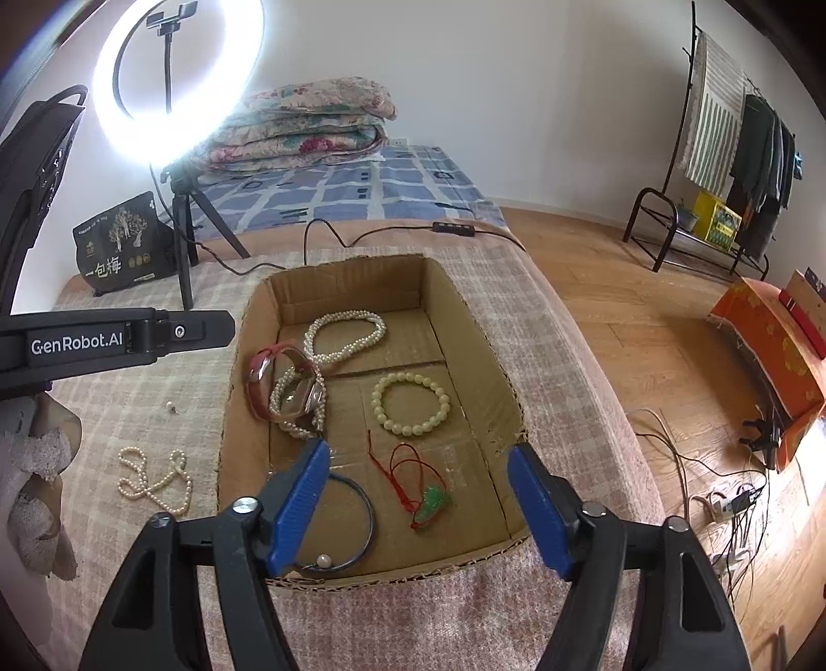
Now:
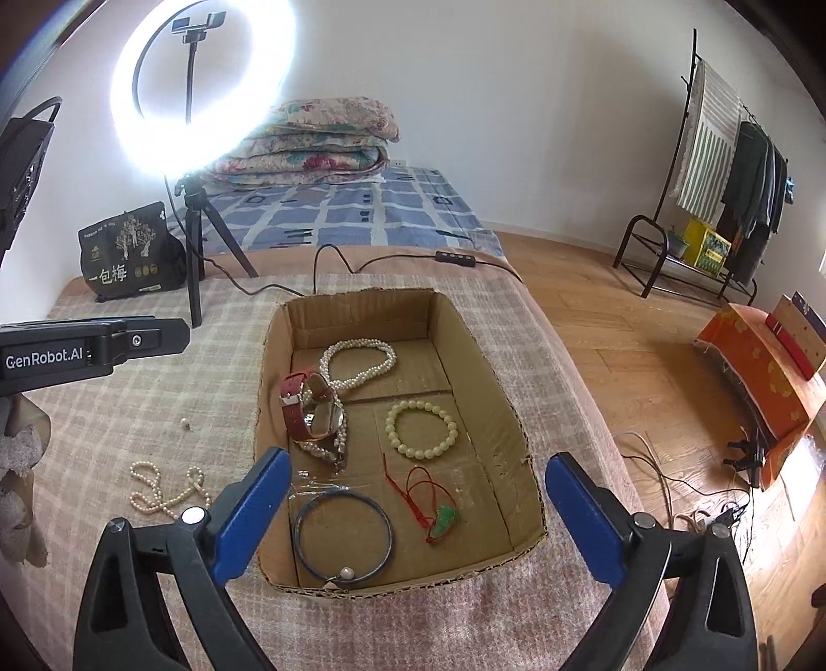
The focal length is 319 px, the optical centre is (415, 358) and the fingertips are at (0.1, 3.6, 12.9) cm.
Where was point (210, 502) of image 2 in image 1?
[194, 487]
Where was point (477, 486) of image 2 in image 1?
[470, 465]
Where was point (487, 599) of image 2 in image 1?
[480, 593]
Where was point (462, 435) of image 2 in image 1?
[455, 409]
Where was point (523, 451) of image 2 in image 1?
[518, 426]
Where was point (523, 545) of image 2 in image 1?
[520, 533]
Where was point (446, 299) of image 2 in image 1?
[438, 264]
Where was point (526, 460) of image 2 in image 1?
[521, 435]
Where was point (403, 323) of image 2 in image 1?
[394, 292]
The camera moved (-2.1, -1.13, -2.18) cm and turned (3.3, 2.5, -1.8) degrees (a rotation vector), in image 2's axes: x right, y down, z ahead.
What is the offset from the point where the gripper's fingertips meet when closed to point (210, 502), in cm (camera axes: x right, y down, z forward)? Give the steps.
In image 1: (194, 487)
Lens distortion: too large to triangulate
Estimated depth ≈ 19.3 cm
Right of the camera ≈ -16.1 cm
Down from the camera ≈ 11.3 cm
From the fingertips = (right, down, depth) − fingertips = (-16.1, 11.3, 19.3) − (0.1, 3.6, 12.9) = (-16.2, 7.7, 6.4) cm
If I closed now, would that point be between the fingertips? no
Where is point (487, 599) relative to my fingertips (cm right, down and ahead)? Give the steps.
In image 1: (480, 593)
Lens distortion: too large to triangulate
Estimated depth ≈ 17.2 cm
Right of the camera ≈ 5.0 cm
Down from the camera ≈ 16.9 cm
From the fingertips = (right, down, depth) − fingertips = (5.0, 16.9, 17.2) − (0.1, 3.6, 12.9) = (4.9, 13.3, 4.3) cm
If I closed now, would that point be between the fingertips? no
